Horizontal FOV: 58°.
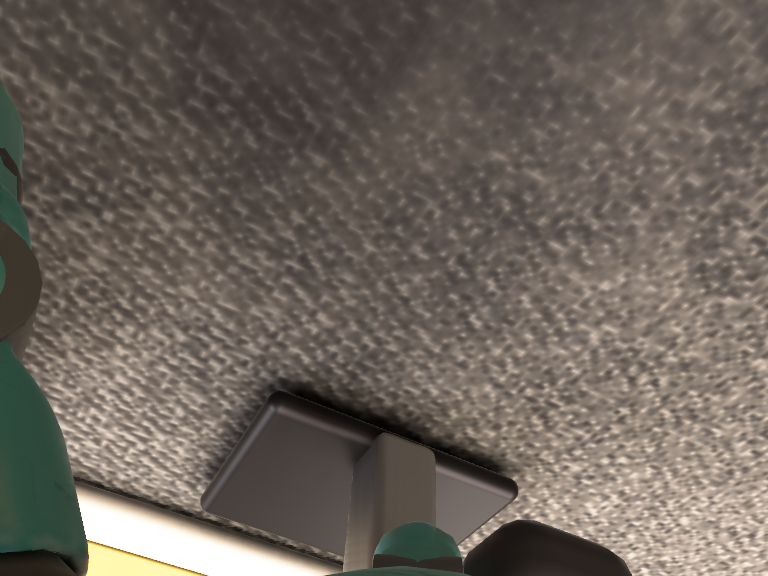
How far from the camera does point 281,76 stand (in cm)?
21.6

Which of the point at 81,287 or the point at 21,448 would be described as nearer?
the point at 21,448

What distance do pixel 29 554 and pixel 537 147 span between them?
198 millimetres

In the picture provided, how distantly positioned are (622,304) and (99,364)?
22.3 centimetres

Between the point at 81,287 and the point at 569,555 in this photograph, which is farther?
the point at 81,287

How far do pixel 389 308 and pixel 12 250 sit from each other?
0.667ft

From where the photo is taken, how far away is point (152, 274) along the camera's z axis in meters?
0.271

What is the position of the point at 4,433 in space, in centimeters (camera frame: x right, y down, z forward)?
(-3.5, 1.3, 6.3)

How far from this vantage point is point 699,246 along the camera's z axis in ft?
0.817

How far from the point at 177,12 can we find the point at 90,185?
75 mm

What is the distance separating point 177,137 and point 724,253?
0.646ft

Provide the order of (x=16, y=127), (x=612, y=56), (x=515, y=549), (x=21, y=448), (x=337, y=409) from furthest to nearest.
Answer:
(x=337, y=409), (x=612, y=56), (x=515, y=549), (x=16, y=127), (x=21, y=448)

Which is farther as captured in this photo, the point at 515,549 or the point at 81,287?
the point at 81,287

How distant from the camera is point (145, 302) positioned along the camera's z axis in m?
0.281

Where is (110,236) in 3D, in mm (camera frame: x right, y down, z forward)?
(-103, -19, 260)

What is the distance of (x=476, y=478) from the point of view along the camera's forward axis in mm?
320

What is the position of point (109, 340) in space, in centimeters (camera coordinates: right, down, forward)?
(-11.7, 2.2, 29.6)

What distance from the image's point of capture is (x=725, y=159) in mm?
226

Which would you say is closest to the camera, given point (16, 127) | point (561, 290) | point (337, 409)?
point (16, 127)

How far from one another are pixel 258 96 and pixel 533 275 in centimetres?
11.9

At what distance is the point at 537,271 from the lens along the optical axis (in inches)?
10.24

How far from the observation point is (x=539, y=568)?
0.553 feet

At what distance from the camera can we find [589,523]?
0.368m
